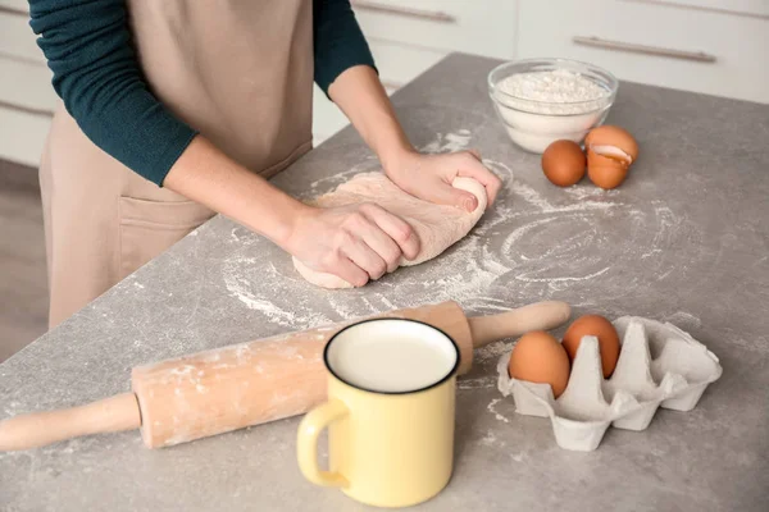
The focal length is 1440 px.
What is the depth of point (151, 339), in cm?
113.4
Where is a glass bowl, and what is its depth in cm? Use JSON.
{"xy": [550, 114], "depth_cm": 142.5}
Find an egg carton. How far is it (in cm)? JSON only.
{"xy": [628, 385], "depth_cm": 105.2}
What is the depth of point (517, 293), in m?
1.21
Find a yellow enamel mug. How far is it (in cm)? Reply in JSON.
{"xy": [385, 414], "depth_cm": 93.1}
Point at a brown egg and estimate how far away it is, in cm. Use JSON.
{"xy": [540, 361], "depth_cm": 104.0}
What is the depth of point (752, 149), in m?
1.49
